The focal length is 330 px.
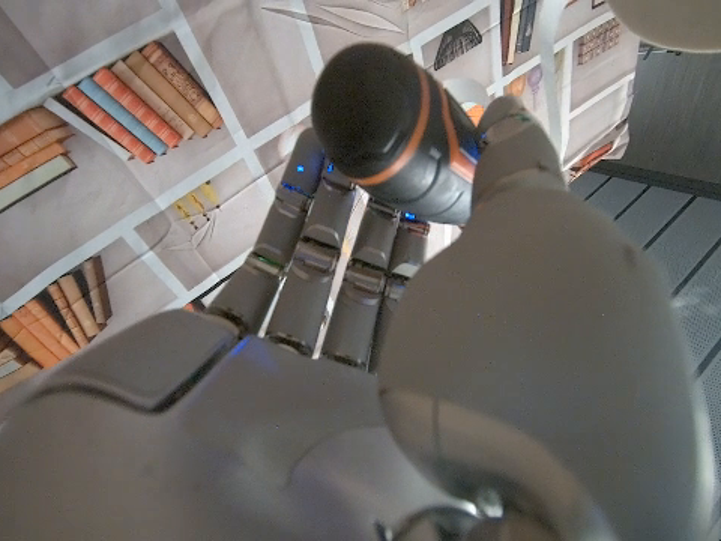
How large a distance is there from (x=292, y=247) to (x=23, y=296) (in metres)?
0.530

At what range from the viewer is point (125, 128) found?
0.422 metres

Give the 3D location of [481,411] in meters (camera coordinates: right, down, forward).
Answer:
(0.017, 0.019, 0.047)

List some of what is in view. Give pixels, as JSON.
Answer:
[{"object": "orange band", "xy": [419, 126]}]

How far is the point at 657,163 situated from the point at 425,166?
8.375 feet

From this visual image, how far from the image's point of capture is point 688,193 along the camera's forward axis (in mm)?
1794

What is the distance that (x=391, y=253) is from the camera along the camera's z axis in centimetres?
13.2

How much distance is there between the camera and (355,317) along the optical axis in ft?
0.389

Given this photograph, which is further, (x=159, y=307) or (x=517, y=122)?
(x=159, y=307)

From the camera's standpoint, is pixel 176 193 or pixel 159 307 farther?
pixel 159 307

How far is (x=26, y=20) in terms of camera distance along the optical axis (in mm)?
344

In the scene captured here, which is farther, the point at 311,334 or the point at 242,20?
the point at 242,20

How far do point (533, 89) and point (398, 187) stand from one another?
32.54 inches

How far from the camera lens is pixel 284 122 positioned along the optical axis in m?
0.516

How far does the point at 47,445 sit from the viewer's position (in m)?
0.046

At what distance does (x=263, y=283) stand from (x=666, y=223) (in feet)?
7.456

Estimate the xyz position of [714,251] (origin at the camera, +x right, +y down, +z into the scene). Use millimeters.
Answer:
(1615, -77, 1541)

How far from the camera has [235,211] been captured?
534 millimetres
